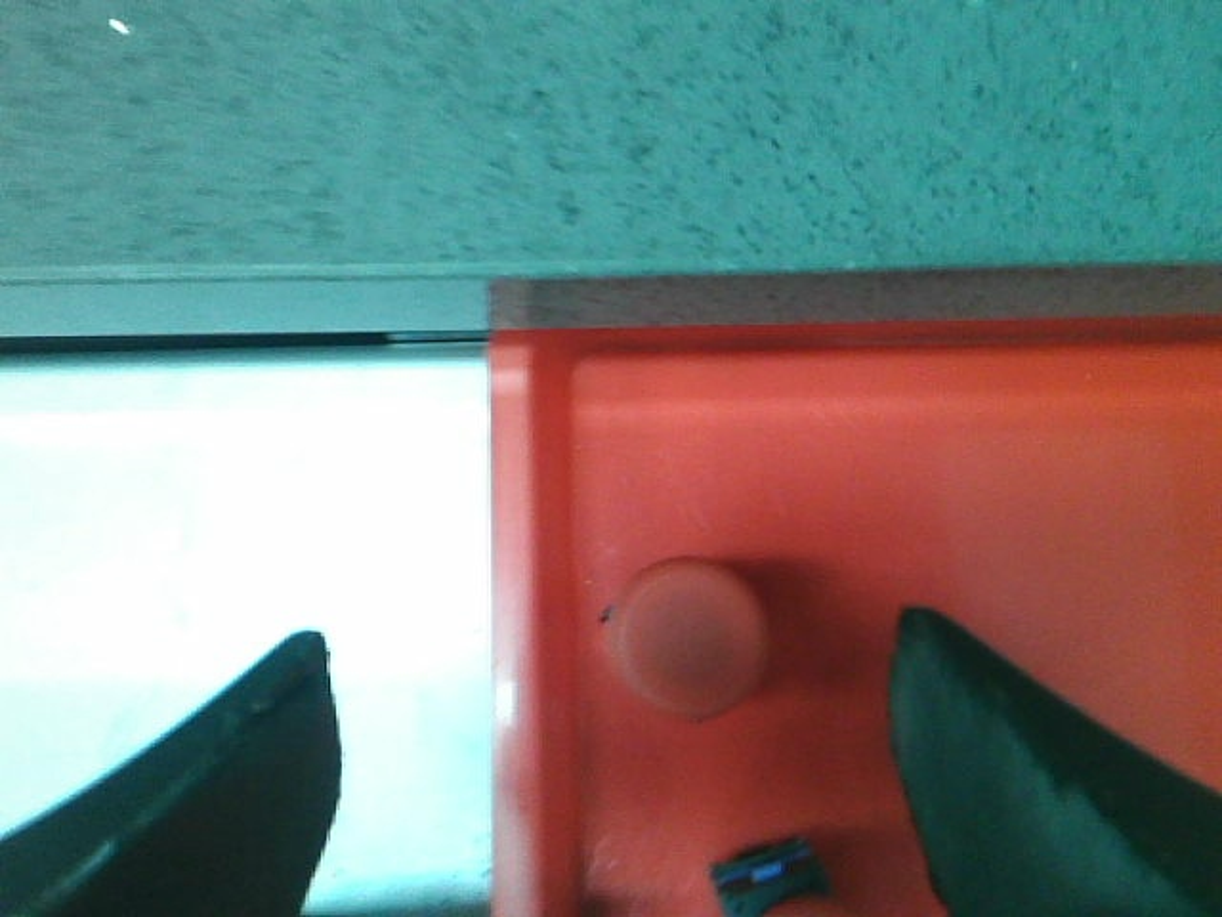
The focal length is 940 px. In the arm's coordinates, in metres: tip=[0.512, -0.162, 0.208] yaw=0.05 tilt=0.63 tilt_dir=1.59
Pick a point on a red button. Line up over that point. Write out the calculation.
Red button: pixel (692, 637)
Where the gripper would land: (618, 697)
Error right in the image ~ 0.017 m
Error up in the image ~ 0.013 m
Image right, in the arm's axes = (cos(yaw), sin(yaw)) = (cos(0.05), sin(0.05)) = (0.999, 0.050)
Image up, in the arm's axes = (-sin(yaw), cos(yaw)) = (-0.050, 0.999)
Move = error right * image right + error up * image up = 0.017 * (0.999, 0.050) + 0.013 * (-0.050, 0.999) = (0.016, 0.014) m
New position = tip + move = (0.512, -0.162) + (0.016, 0.014) = (0.528, -0.148) m
Distance to move = sqrt(0.016**2 + 0.014**2) = 0.021 m
Lined up before moving (within 0.02 m)? 0.021 >= 0.02, so no
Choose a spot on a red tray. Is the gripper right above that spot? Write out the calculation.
Red tray: pixel (529, 575)
Where the gripper would land: (618, 697)
Error right in the image ~ -0.023 m
Error up in the image ~ 0.033 m
Image right, in the arm's axes = (cos(yaw), sin(yaw)) = (cos(0.05), sin(0.05)) = (0.999, 0.050)
Image up, in the arm's axes = (-sin(yaw), cos(yaw)) = (-0.050, 0.999)
Move = error right * image right + error up * image up = -0.023 * (0.999, 0.050) + 0.033 * (-0.050, 0.999) = (-0.025, 0.032) m
New position = tip + move = (0.512, -0.162) + (-0.025, 0.032) = (0.487, -0.130) m
Distance to move = sqrt((-0.025)**2 + 0.032**2) = 0.041 m
Lined up (within 0.02 m)? 0.041 >= 0.02, so no
